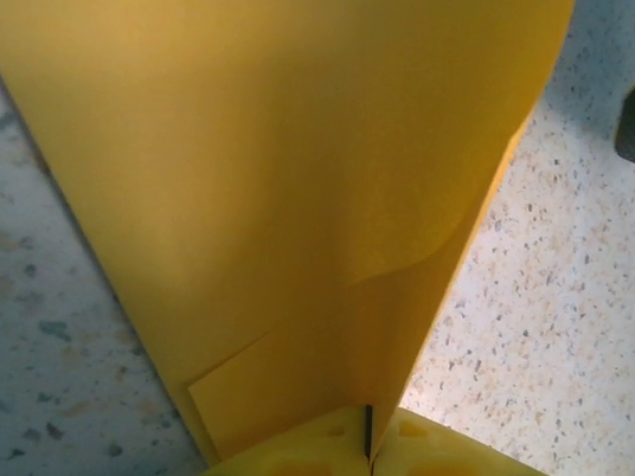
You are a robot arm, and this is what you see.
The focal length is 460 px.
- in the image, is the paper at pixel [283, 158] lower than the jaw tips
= no
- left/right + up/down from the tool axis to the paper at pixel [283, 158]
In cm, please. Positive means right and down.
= (-1.6, -5.2)
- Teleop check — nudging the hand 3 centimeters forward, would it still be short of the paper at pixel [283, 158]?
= no
